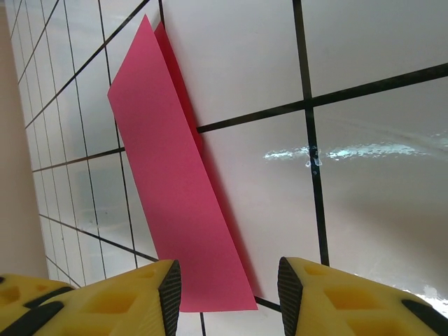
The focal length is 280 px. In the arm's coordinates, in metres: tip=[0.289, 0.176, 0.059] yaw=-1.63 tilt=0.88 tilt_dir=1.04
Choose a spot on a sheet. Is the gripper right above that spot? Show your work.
Sheet: at (175, 182)
Going straight down, the gripper lands at: (308, 237)
Gap right in the picture ≈ -0.101 m
Gap up in the picture ≈ 0.017 m
Picture right, in the arm's axes = (cos(yaw), sin(yaw)) = (cos(-1.63), sin(-1.63)) = (-0.059, -0.998)
Picture up, in the arm's axes = (-sin(yaw), cos(yaw)) = (0.998, -0.059)
Move = gap right * picture right + gap up * picture up = -0.101 * (-0.059, -0.998) + 0.017 * (0.998, -0.059) = (0.023, 0.100) m
New position = tip + move = (0.289, 0.176) + (0.023, 0.100) = (0.312, 0.276) m
Distance to move = sqrt(0.023^2 + 0.100^2) = 0.103 m
Lined up (within 0.02 m)? 0.103 >= 0.02, so no
